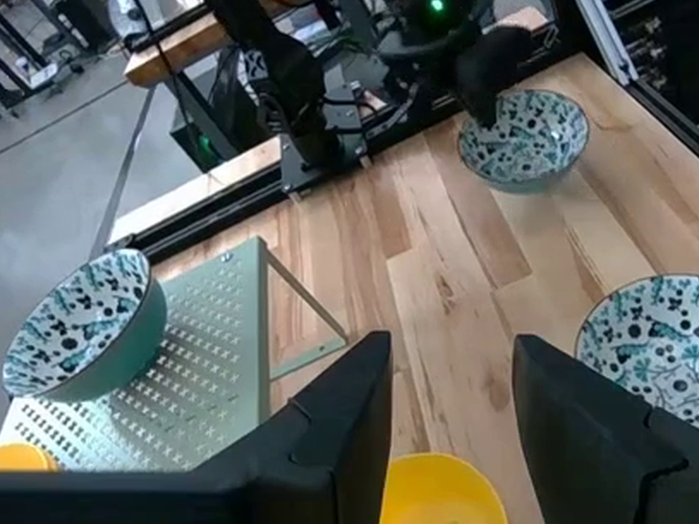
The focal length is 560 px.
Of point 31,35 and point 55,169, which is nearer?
point 55,169

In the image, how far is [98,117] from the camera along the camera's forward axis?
4842mm

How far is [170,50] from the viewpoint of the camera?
1.74m

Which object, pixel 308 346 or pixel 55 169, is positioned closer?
pixel 308 346

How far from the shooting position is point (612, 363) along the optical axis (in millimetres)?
388

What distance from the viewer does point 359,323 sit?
1.893 feet

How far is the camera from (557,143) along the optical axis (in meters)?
0.55

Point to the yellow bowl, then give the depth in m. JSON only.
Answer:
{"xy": [437, 511], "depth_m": 0.402}

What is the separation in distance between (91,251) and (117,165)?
900mm

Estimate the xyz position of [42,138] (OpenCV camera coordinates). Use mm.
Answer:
(-2680, -1086, 5186)

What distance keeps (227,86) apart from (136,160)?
186.9cm

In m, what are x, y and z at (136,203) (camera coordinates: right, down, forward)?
(-1.212, -0.335, 3.346)

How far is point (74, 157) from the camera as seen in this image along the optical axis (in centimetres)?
446.4

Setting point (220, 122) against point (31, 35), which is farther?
point (31, 35)

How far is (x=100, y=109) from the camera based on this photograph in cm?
496.4

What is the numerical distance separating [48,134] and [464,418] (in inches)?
220.29

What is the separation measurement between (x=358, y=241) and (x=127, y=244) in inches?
16.33

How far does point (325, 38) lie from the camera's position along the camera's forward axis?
2.52 metres
